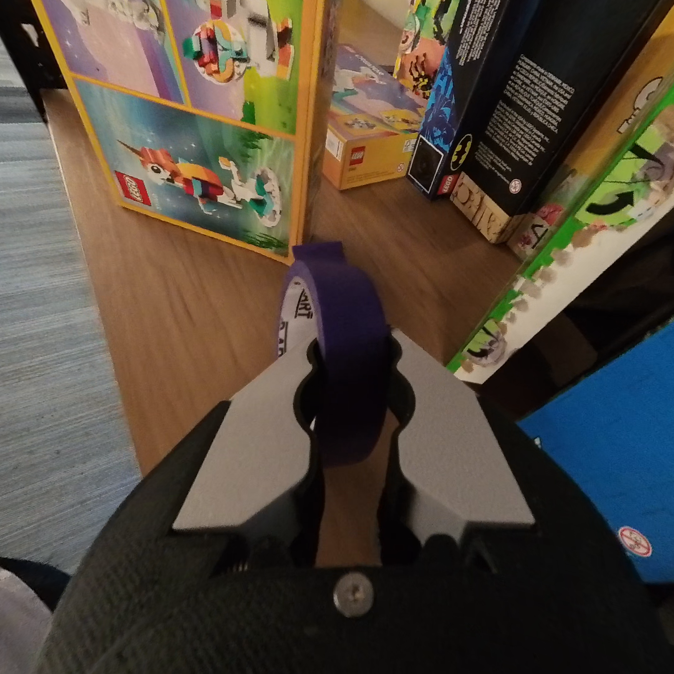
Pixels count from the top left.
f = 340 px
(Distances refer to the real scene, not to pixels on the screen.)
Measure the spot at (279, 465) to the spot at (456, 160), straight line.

341 millimeters

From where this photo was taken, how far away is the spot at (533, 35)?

249 millimeters

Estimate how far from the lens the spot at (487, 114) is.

296 millimeters

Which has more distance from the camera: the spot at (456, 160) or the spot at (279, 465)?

the spot at (456, 160)

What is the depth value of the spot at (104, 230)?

258 millimeters

